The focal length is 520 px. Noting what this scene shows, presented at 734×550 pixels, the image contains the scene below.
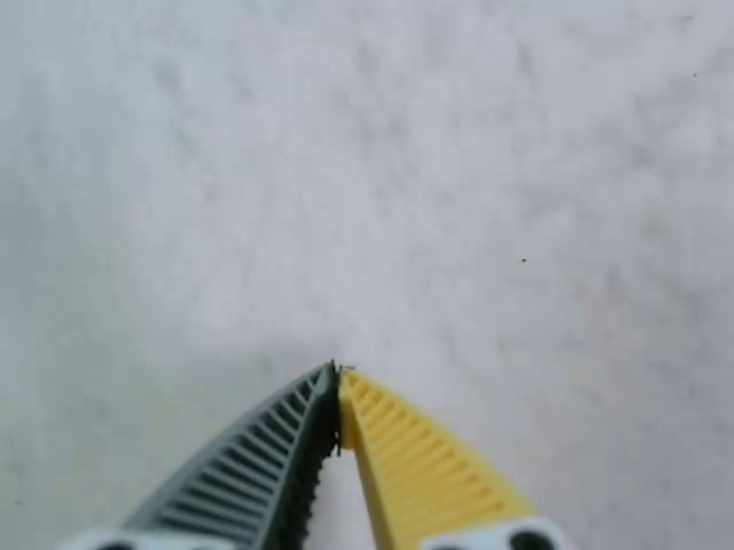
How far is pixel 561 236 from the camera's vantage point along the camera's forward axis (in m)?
0.14

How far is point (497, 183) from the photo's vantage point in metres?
0.14

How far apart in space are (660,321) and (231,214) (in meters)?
0.12

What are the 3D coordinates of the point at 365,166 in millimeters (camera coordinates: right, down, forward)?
(-1, -31, 144)

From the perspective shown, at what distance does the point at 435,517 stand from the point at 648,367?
78mm

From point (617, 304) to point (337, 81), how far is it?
0.321 feet

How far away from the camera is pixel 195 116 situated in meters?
0.15

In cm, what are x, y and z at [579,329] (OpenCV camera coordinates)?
(5.5, 1.4, 13.4)

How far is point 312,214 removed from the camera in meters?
0.14

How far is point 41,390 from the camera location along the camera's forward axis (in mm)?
138

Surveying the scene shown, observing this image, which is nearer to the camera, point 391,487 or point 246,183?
point 391,487

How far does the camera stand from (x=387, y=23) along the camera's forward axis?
0.15 metres

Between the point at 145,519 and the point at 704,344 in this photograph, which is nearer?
the point at 145,519

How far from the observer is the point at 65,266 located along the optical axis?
144mm

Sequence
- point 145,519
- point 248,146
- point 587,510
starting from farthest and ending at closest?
point 248,146 → point 587,510 → point 145,519

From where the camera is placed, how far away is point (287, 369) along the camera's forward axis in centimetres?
13.6

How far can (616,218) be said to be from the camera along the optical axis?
0.452ft

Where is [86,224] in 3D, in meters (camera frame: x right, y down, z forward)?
(-0.079, -0.015, 0.146)

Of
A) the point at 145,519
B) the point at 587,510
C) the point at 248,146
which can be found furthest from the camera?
the point at 248,146

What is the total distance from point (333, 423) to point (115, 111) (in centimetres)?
11.0

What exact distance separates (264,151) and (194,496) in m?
0.09

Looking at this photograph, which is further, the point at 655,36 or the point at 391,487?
the point at 655,36

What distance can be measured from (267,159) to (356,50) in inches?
1.60
